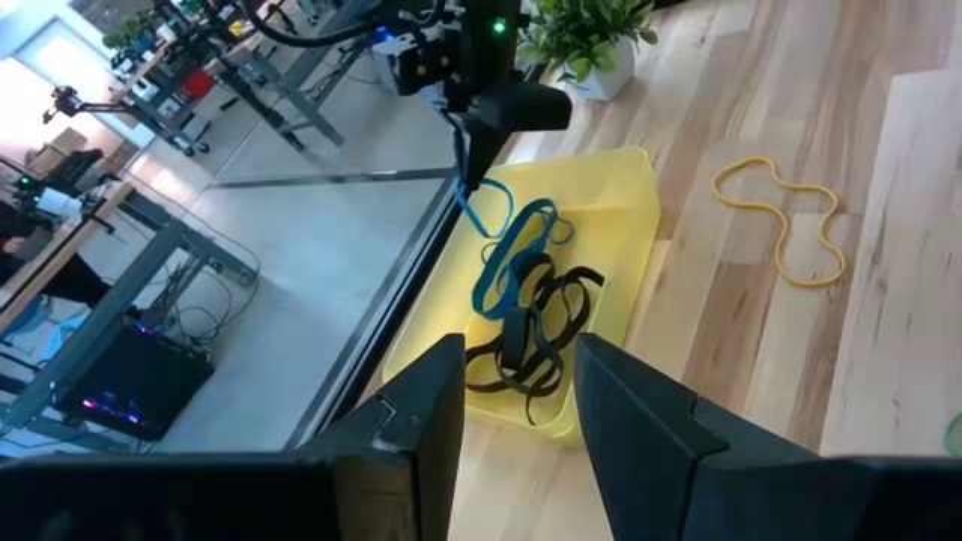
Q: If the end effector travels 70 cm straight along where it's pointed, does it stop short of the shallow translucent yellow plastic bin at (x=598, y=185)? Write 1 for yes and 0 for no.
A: 0
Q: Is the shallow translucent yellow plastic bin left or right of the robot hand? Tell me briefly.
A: Right, that's it.
